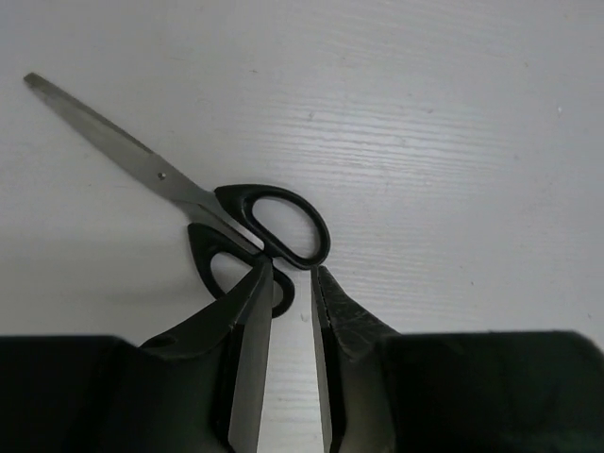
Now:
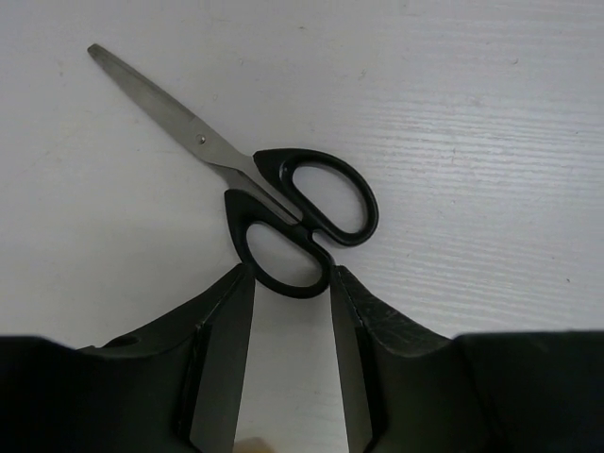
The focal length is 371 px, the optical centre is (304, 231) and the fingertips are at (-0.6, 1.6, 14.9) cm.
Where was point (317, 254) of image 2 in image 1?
[279, 279]
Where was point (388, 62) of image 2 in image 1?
[331, 107]
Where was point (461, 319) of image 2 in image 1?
[396, 321]
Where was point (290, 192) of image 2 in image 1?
[251, 225]
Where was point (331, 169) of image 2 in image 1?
[287, 202]
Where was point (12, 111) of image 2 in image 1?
out of view
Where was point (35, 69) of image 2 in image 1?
out of view
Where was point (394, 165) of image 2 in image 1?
[338, 196]
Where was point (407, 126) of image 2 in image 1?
[348, 163]
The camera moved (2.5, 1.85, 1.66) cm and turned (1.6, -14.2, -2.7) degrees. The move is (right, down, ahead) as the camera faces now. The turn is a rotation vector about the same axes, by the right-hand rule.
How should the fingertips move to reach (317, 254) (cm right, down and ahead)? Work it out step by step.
Match in image 1: (279, 279)
Lens distortion: small
With the camera's turn undone = (279, 279) rotated by (-1.6, 14.2, 2.7) degrees = (369, 291)
Shift in x = 369 - 317 = 52 px
Pixels from centre = 369 - 304 = 65 px
Depth = (focal length * move right - pixels from centre * move ahead) / shift = (371 * 2.5 - 65 * 1.66) / 52 = (927.5 - 107.9) / 52 = 819.6 / 52 = 15.8 cm
Right of the camera = (x - centre x) * depth / focal length = (317 - 304) * 15.8 / 371 = 0.6 cm
Down from the camera = (y - centre y) * depth / focal length = (254 - 231) * 15.8 / 371 = 1.0 cm
Offset = (right, down, depth) - fingertips = (0.6, 1.0, 15.8) - (-0.6, 1.6, 14.9) = (1.2, -0.6, 0.9) cm
Between the fingers? maybe
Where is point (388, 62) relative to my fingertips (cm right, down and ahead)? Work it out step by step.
Match in image 1: (331, 107)
Lens distortion: small
With the camera's turn undone = (331, 107) rotated by (-1.6, 14.2, 2.7) degrees = (432, 116)
Shift in y = 116 - 62 = 54 px
Pixels from centre = 116 - 231 = -115 px
Depth = (focal length * move down - pixels from centre * move ahead) / shift = (371 * 1.85 - (-115) * 1.66) / 54 = (686.35 - (-190.9)) / 54 = 877.25 / 54 = 16.2 cm
Right of the camera = (x - centre x) * depth / focal length = (388 - 304) * 16.2 / 371 = 3.7 cm
Down from the camera = (y - centre y) * depth / focal length = (62 - 231) * 16.2 / 371 = -7.4 cm
Offset = (right, down, depth) - fingertips = (3.7, -7.4, 16.2) - (-0.6, 1.6, 14.9) = (4.3, -9.0, 1.3) cm
Between the fingers? no
